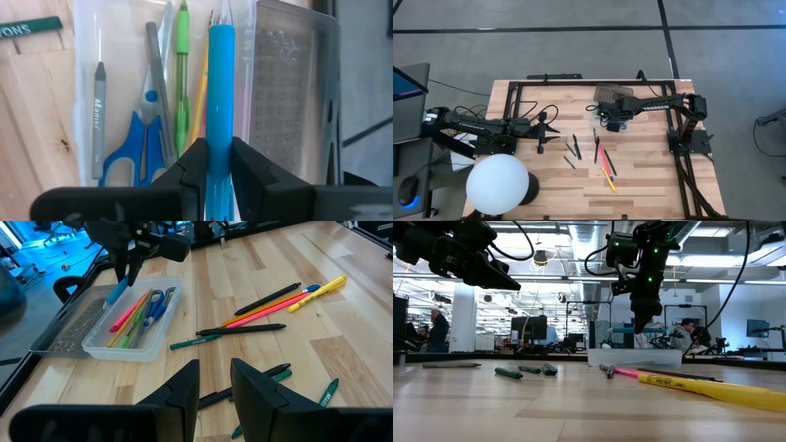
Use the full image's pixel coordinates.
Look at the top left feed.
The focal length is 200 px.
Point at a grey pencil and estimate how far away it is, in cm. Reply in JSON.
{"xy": [98, 116], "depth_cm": 14.7}
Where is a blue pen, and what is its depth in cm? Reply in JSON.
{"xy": [222, 86], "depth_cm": 9.4}
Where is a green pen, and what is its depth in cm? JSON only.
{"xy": [182, 74], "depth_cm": 17.2}
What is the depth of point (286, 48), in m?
0.230
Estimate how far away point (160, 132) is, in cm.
16.9
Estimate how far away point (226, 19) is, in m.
0.180
